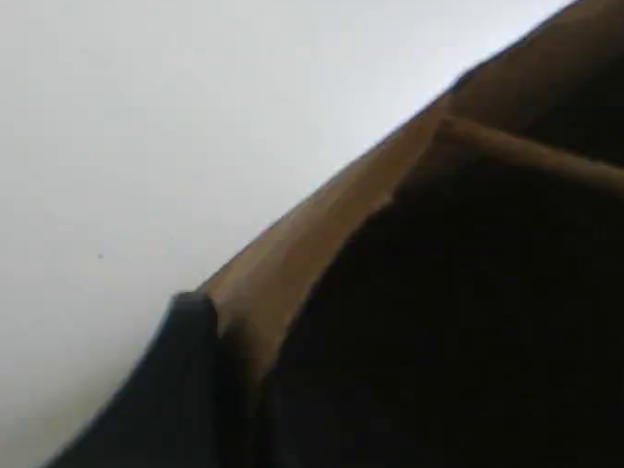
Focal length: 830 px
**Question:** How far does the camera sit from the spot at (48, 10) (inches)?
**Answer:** 14.3

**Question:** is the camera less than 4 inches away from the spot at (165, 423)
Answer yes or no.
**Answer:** yes

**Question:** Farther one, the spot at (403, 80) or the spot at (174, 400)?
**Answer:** spot at (403, 80)

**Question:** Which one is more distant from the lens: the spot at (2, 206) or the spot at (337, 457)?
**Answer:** spot at (2, 206)

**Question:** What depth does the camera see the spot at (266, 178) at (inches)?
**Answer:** 15.6

